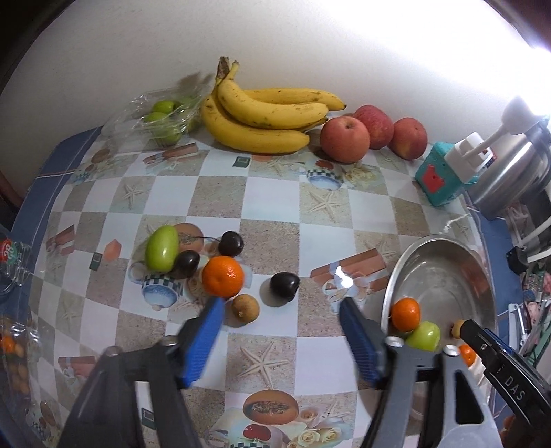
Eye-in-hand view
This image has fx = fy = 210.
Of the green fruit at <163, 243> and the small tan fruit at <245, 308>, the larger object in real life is the green fruit.
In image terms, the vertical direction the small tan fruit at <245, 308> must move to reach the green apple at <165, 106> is up.
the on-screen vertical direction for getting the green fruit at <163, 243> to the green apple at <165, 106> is up
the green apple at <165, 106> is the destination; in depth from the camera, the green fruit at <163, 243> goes farther
